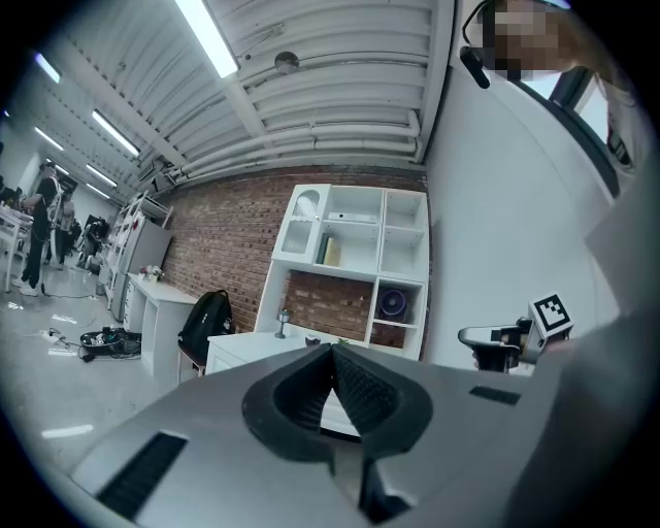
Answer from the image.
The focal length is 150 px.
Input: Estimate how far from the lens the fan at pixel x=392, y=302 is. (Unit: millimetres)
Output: 889 mm
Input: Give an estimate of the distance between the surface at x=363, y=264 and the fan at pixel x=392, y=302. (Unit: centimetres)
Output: 39.7 cm
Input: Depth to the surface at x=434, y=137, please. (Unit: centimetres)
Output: 113.7 cm
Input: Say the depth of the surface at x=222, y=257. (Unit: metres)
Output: 1.603 m
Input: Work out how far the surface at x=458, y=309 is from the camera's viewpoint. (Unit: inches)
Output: 28.7 in
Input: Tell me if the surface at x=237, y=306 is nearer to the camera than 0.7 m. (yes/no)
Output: no
